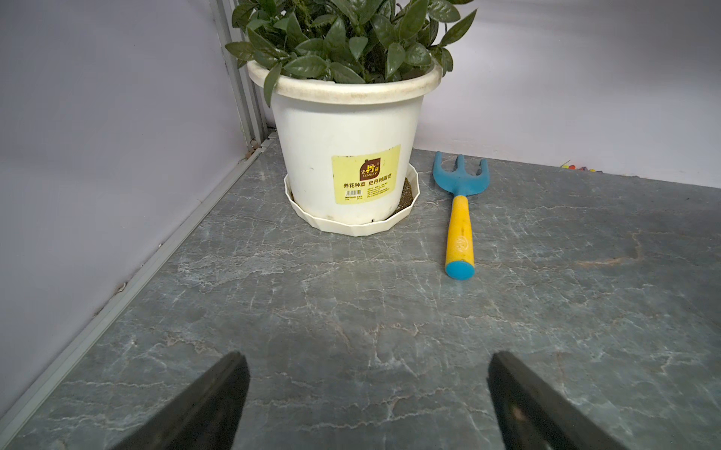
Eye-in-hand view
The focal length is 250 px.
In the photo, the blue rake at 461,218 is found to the right of the gripper.
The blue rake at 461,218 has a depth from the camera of 27 cm.
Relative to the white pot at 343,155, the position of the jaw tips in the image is lower.
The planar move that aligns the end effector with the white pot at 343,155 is 2 cm to the left and 4 cm up.
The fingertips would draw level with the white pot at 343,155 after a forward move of 15 cm.
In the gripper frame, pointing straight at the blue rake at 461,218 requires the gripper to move down.
